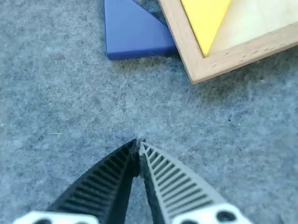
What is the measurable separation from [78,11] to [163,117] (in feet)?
0.278

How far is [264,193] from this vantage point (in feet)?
0.396

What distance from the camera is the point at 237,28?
4.64 inches

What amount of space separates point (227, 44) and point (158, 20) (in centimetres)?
3.9

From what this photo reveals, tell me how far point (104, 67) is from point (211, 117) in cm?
6.9

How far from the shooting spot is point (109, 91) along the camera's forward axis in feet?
0.461

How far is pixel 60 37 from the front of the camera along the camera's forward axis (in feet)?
0.488

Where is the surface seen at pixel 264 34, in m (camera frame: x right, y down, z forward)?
(0.056, -0.038, 0.114)

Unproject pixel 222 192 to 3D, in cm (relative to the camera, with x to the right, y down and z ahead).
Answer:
(3.9, 4.3, 12.4)

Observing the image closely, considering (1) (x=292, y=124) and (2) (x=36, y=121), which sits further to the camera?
(2) (x=36, y=121)

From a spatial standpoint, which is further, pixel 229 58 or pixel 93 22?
pixel 93 22

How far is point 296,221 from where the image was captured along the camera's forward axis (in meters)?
0.117

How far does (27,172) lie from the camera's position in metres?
0.148

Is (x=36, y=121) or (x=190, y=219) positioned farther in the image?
(x=36, y=121)

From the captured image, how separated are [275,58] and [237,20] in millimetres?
29

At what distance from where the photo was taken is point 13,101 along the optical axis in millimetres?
153

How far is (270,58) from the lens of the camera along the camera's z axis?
0.405 ft
